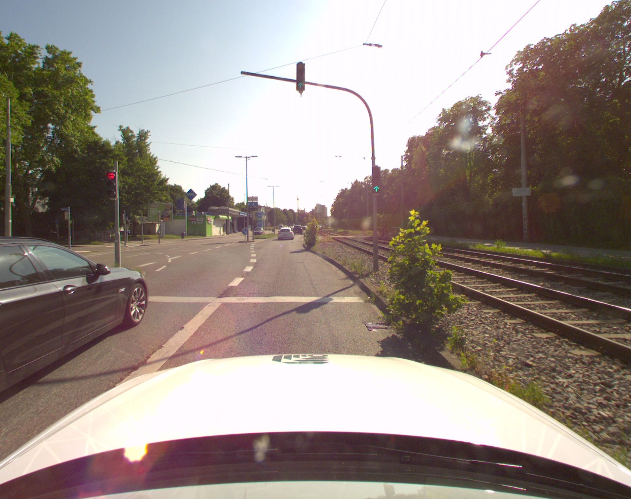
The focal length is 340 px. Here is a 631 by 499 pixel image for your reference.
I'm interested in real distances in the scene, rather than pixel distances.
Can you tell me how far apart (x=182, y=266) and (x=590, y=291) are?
41.9ft

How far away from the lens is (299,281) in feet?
31.5

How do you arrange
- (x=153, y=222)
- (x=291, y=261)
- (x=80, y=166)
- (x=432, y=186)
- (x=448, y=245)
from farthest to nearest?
(x=153, y=222)
(x=80, y=166)
(x=432, y=186)
(x=448, y=245)
(x=291, y=261)

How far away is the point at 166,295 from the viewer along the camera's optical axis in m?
7.61

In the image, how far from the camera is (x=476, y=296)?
721 cm

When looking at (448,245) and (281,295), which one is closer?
(281,295)

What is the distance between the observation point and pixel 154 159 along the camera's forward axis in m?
70.5

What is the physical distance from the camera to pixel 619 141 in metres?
17.7

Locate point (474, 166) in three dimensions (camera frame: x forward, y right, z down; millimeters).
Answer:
(35044, 15876, -8297)

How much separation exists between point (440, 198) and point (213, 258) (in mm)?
28679

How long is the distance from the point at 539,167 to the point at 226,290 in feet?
76.9

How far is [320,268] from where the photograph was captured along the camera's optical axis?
12.4 meters

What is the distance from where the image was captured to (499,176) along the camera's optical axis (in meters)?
36.3

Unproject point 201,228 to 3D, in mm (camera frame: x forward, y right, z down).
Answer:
(59201, -20560, -3655)

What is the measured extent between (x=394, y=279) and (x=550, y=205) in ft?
61.9

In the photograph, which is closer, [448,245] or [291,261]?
[291,261]

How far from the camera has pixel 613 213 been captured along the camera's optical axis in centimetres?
1618

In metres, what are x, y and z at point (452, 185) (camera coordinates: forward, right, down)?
(37.33, 14.60, -6.85)

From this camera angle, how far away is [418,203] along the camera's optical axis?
49148mm

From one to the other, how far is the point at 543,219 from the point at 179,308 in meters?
21.4

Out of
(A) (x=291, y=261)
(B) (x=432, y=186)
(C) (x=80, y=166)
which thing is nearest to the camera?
(A) (x=291, y=261)

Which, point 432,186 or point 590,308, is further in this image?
point 432,186

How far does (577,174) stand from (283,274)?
21.2 metres
